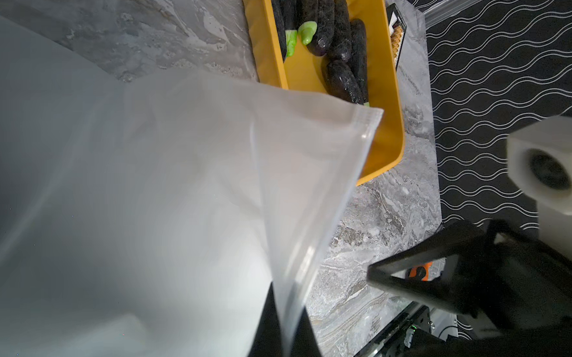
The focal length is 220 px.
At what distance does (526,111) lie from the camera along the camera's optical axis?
1.705 ft

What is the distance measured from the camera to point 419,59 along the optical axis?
0.59 metres

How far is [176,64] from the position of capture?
0.23m

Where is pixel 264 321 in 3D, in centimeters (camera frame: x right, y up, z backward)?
(-0.7, -4.4, -7.3)

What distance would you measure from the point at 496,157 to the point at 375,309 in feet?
1.63

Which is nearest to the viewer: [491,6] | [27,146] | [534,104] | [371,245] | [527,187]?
[527,187]

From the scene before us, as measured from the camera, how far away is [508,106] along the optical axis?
0.55 m

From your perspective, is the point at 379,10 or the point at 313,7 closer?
the point at 313,7

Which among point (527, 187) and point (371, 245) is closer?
point (527, 187)

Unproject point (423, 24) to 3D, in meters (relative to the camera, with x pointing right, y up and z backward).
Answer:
(0.399, 0.418, -0.616)

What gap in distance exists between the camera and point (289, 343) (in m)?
0.07

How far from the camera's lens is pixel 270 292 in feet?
0.29

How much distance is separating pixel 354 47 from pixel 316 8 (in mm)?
103

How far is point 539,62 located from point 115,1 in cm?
81.5

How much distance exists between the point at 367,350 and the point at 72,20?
0.58 meters

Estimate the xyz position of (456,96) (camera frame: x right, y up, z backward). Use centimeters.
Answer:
(50.2, 22.8, -63.4)

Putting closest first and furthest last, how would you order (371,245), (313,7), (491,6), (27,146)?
(27,146)
(313,7)
(371,245)
(491,6)

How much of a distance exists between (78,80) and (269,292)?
22.5 centimetres

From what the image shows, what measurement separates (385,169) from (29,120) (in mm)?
385

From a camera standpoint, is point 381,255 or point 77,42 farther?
point 381,255

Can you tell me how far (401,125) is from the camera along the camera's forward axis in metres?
0.37

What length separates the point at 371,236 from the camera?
43.0 centimetres

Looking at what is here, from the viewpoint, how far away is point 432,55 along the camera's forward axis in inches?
26.54
